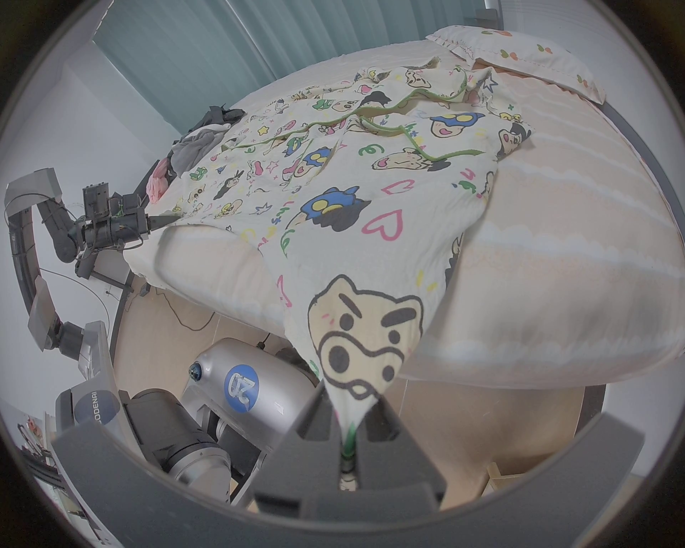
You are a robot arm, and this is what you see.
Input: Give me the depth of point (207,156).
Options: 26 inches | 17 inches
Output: 17 inches
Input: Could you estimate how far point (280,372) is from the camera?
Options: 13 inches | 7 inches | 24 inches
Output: 13 inches
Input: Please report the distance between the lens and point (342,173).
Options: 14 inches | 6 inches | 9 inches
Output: 6 inches
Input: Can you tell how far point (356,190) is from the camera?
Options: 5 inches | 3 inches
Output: 5 inches
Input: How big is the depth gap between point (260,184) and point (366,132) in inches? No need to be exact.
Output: 2 inches
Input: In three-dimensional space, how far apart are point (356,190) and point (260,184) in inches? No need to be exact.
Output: 6 inches
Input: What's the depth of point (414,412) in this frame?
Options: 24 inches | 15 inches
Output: 15 inches
